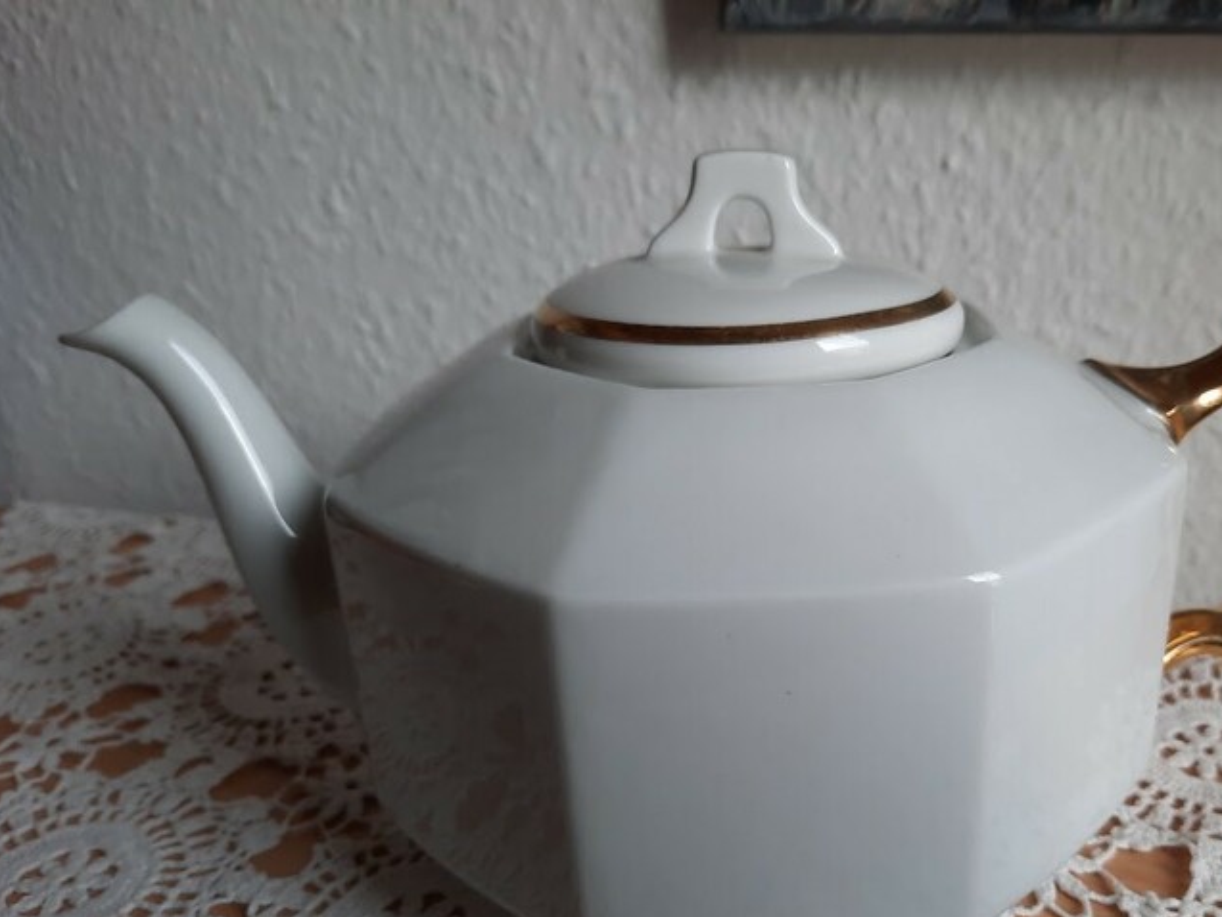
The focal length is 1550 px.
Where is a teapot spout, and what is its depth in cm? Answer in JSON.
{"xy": [240, 476], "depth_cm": 32.1}
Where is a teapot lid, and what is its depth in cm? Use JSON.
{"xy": [743, 298], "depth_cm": 28.9}
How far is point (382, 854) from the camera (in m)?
0.346
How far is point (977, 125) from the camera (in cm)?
41.8
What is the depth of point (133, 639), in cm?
43.9
